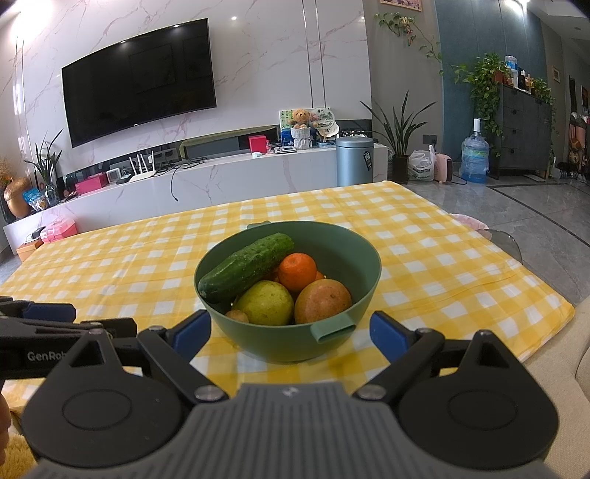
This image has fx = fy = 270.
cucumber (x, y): (245, 267)
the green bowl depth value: 0.22 m
